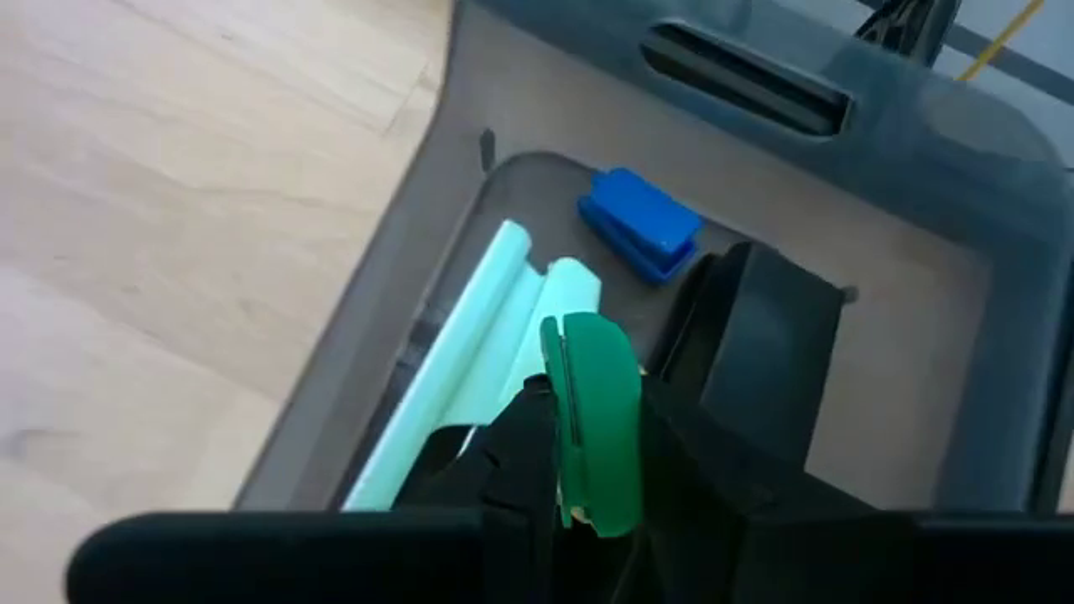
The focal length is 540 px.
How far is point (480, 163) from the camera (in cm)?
19.5
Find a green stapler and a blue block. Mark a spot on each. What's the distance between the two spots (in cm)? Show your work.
Green stapler: pixel (591, 418), depth ≈ 9.3 cm
Blue block: pixel (640, 222), depth ≈ 16.6 cm
Offset in the image plane ≈ 5.0 cm
Depth offset = 16.6 - 9.3 = 7.3 cm
Total distance = √(offset in the image plane² + depth offset²) = √(5.0² + 7.3²) = 8.8 cm
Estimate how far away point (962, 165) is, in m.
0.176
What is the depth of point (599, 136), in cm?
20.2
